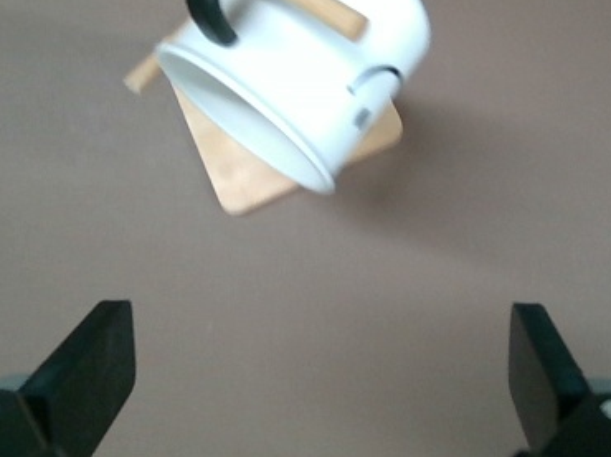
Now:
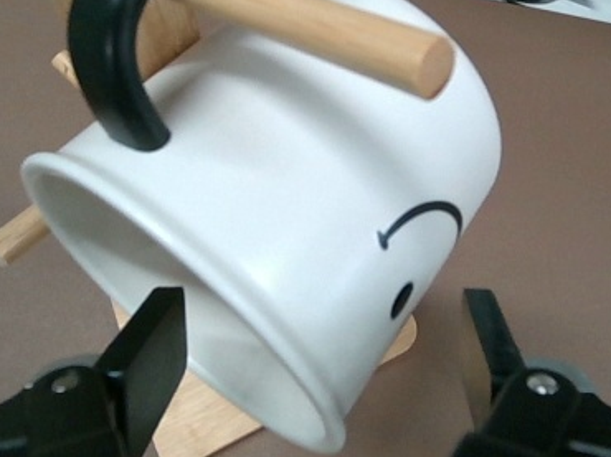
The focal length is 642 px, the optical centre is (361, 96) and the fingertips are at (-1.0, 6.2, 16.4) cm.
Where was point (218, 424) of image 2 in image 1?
[261, 185]
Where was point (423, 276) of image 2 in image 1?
[376, 105]
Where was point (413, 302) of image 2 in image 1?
[373, 119]
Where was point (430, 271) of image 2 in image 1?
[381, 102]
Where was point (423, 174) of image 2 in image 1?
[374, 53]
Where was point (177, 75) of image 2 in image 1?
out of view
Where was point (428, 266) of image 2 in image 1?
[379, 100]
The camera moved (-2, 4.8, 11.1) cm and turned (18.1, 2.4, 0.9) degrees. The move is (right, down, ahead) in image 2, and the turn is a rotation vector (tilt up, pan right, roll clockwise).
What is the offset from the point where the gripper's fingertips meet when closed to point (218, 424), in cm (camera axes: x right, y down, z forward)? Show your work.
Match in image 1: (261, 185)
Lens distortion: small, but there's too little parallax to triangulate reliably
Depth ~ 35.7 cm
Right of the camera ~ -8.0 cm
Down from the camera ~ 18.5 cm
From the fingertips = (right, down, depth) - fingertips = (-8.0, 18.5, 35.7) - (-1.0, 6.2, 16.4) = (-7.0, 12.3, 19.3) cm
Between the fingers? no
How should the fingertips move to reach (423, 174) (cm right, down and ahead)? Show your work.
Match in image 1: (374, 53)
Lens distortion: small
With the camera's turn undone = (374, 53) rotated by (-18.1, -2.4, -0.9) degrees = (348, 259)
Disparity in y = 259 - 174 = 85 px
Pixels from centre = 259 - 96 = 163 px
Depth = (focal length * move down - pixels from centre * move ahead) / disparity = (642 * 4.8 - 163 * 11.1) / 85 = (3081.6 - 1809.3) / 85 = 1272.3 / 85 = 15.0 cm
Right of the camera = (x - centre x) * depth / focal length = (423 - 361) * 15.0 / 642 = 1.4 cm
Down from the camera = (y - centre y) * depth / focal length = (174 - 96) * 15.0 / 642 = 1.8 cm
From the fingertips = (right, down, depth) - fingertips = (1.4, 1.8, 15.0) - (-1.0, 6.2, 16.4) = (2.4, -4.4, -1.4) cm
Between the fingers? no
